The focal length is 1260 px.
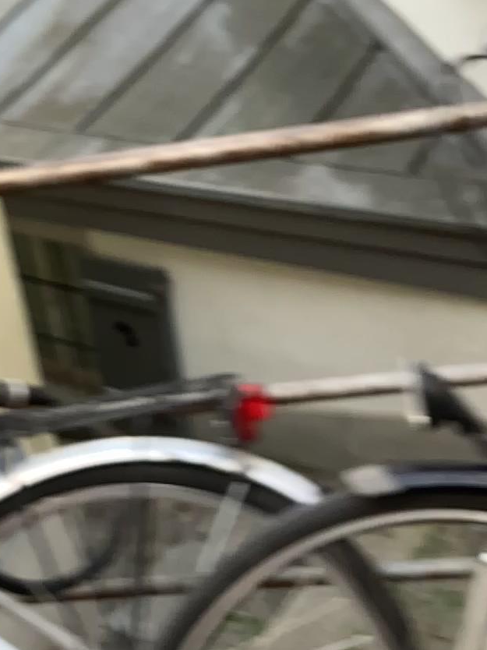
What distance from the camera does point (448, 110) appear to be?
1293 mm

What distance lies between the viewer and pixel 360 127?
1.31m

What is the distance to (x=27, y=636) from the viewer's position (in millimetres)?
1616

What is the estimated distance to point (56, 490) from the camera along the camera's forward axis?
1.49 metres

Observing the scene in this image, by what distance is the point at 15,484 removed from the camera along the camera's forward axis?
4.86ft
